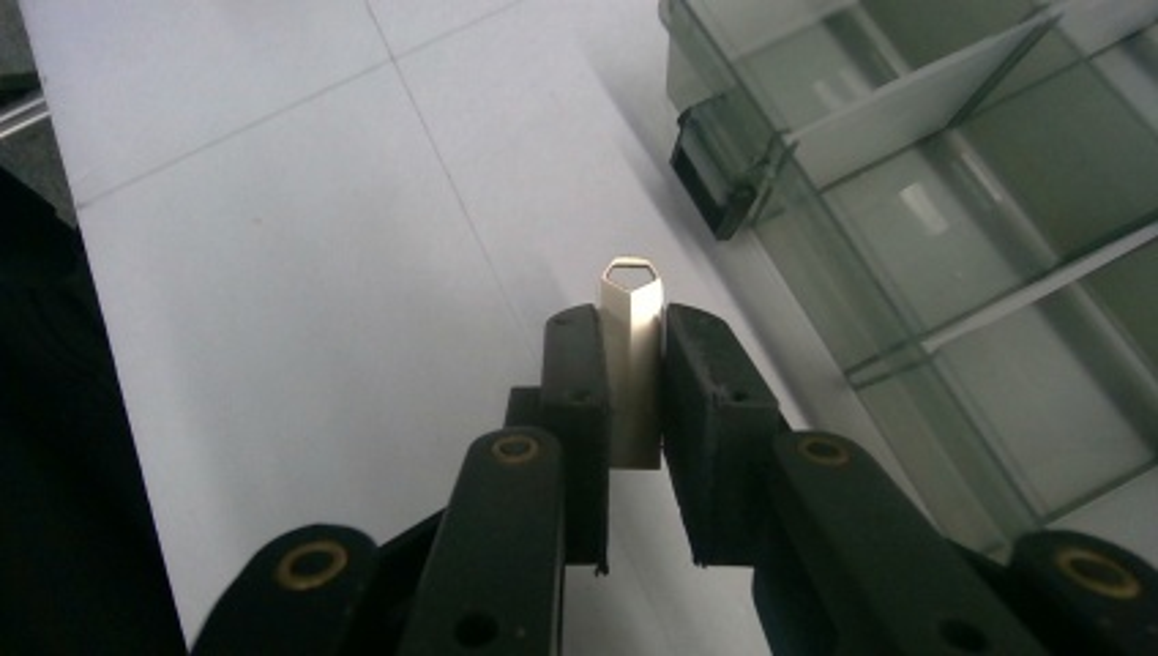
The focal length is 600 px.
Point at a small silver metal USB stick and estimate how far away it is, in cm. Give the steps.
Location: (629, 307)
Endpoints: (632, 258), (632, 468)
Size in the image = 468 - 258 = 210 px
True size ≈ 3.3 cm
Depth = focal length · true size / size in the image = 600 · 3.3 / 210 = 9.4 cm
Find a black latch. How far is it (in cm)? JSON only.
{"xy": [716, 165], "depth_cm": 13.5}
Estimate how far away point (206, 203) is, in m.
0.175
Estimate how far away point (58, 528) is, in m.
0.173
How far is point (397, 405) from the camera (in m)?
0.156
